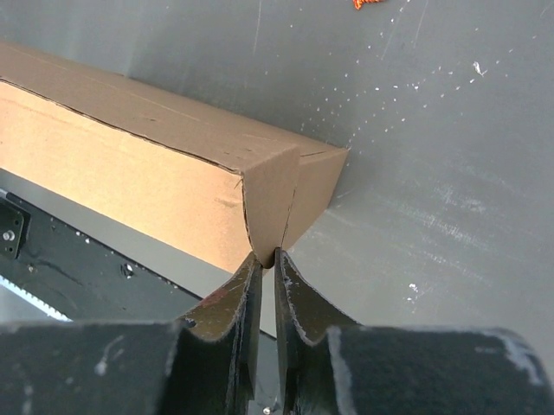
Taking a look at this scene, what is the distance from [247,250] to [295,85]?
0.220m

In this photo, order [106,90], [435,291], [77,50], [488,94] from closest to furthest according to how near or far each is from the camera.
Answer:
[106,90]
[488,94]
[435,291]
[77,50]

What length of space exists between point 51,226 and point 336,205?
363 millimetres

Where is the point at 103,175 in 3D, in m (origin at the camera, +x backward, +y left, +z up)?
(-0.176, 0.091, 0.018)

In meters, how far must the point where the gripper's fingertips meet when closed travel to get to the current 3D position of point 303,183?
0.072

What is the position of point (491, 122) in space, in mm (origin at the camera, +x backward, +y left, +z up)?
(-281, -180, 74)

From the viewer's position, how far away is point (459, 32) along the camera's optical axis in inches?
11.01

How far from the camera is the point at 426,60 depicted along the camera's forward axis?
11.39 inches

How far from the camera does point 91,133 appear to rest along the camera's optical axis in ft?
0.562

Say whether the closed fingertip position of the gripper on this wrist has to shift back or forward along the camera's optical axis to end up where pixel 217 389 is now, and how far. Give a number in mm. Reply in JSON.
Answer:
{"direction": "back", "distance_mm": 96}

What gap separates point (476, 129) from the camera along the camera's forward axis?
285 millimetres

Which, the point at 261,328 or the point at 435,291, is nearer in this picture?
the point at 435,291

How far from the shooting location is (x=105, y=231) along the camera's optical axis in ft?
1.346

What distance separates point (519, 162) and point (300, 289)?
0.273 meters

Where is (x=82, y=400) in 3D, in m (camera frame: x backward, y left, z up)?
(-0.029, 0.017, -0.016)

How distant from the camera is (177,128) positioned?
18.5 centimetres

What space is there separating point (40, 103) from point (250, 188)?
0.418 ft

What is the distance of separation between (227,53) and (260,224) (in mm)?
248

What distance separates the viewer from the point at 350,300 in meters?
0.334

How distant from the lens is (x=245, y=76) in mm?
337

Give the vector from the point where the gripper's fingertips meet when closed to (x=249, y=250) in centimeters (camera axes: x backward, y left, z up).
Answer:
(-0.7, 0.9, 0.2)

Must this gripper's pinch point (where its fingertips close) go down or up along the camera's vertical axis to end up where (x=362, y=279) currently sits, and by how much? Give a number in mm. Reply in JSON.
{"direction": "down", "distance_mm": 47}

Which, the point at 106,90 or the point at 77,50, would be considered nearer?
the point at 106,90

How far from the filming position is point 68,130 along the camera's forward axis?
177mm

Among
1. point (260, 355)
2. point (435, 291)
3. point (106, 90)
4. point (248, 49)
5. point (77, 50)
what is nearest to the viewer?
point (106, 90)

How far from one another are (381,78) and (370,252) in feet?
0.526

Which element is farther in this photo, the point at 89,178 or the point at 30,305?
the point at 30,305
